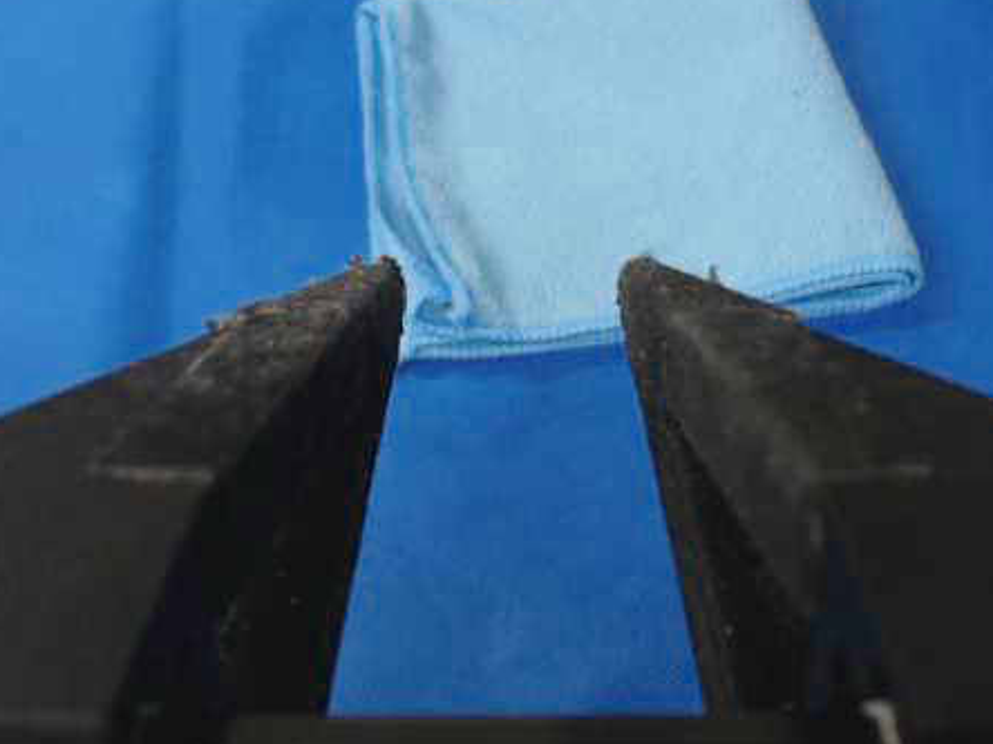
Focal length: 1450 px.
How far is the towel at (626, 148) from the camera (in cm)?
41.6
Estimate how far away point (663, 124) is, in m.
0.426
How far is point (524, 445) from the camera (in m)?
0.368
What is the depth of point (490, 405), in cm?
37.7
